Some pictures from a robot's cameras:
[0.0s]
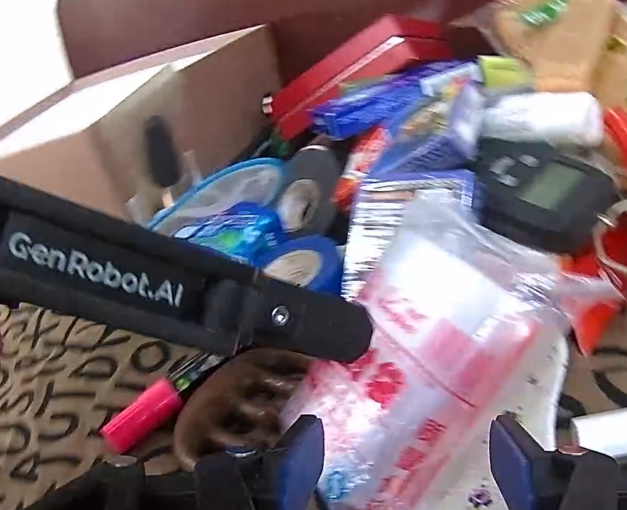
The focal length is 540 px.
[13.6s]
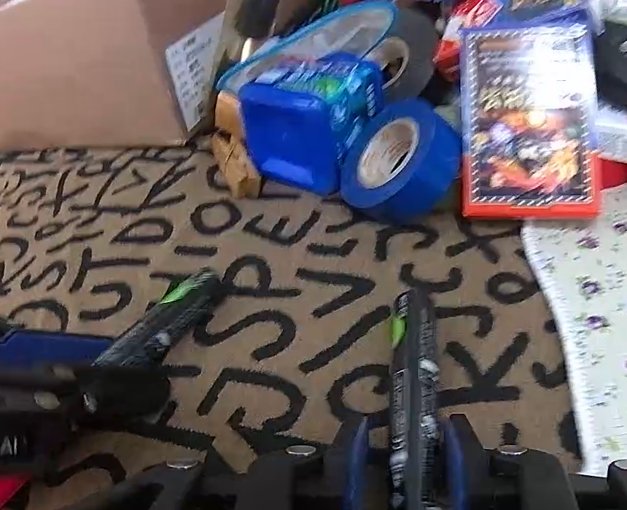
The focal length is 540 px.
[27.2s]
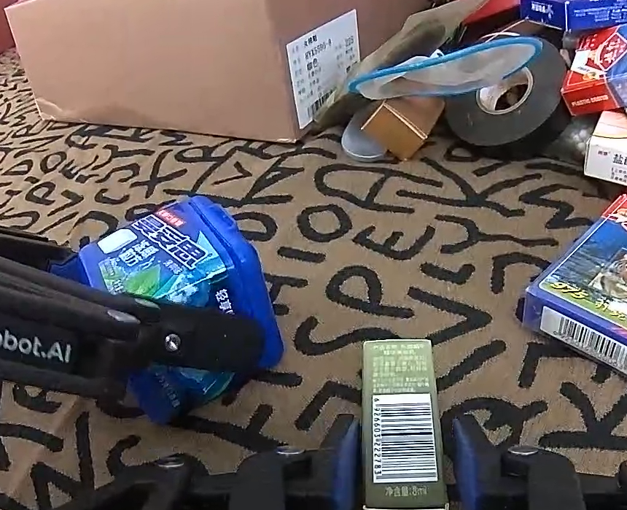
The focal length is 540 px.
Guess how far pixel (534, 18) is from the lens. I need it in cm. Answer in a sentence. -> Measured from the camera, pixel (534, 18) is 29.5 centimetres away.
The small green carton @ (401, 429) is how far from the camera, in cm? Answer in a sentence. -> In this image, the depth of the small green carton @ (401, 429) is roughly 13.2 centimetres.
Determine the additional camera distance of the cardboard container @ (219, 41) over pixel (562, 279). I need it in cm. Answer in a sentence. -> The camera's distance to the cardboard container @ (219, 41) is greater than its distance to pixel (562, 279) by 12.1 centimetres.
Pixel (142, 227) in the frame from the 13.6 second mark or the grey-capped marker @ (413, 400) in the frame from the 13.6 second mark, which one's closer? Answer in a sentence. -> Of the grey-capped marker @ (413, 400) in the frame from the 13.6 second mark and pixel (142, 227) in the frame from the 13.6 second mark, the shallower in depth is the grey-capped marker @ (413, 400) in the frame from the 13.6 second mark.
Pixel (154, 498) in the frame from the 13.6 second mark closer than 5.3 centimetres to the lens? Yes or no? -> No
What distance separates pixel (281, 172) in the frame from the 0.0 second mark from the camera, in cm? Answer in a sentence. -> Looking through the camera, pixel (281, 172) in the frame from the 0.0 second mark is about 30.3 centimetres away.
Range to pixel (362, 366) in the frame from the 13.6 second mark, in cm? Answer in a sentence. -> Relative to the camera, pixel (362, 366) in the frame from the 13.6 second mark sits at a depth of 19.5 centimetres.
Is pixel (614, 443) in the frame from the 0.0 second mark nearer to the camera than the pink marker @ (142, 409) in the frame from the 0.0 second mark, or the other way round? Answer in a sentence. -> Out of the pink marker @ (142, 409) in the frame from the 0.0 second mark and pixel (614, 443) in the frame from the 0.0 second mark, closest to the camera is pixel (614, 443) in the frame from the 0.0 second mark.
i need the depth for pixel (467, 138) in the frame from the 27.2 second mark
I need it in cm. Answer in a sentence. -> The distance from the camera to pixel (467, 138) in the frame from the 27.2 second mark comes out to 30.2 centimetres.
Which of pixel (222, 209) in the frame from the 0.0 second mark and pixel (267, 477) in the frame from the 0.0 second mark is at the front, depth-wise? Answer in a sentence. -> Of the two, pixel (222, 209) in the frame from the 0.0 second mark and pixel (267, 477) in the frame from the 0.0 second mark, the one nearest the camera is pixel (267, 477) in the frame from the 0.0 second mark.
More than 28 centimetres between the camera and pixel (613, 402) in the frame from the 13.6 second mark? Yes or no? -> No
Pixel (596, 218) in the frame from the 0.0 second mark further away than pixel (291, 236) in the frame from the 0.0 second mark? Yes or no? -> No
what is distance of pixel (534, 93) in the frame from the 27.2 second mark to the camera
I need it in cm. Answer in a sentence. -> From the lens, pixel (534, 93) in the frame from the 27.2 second mark is about 27.5 centimetres away.
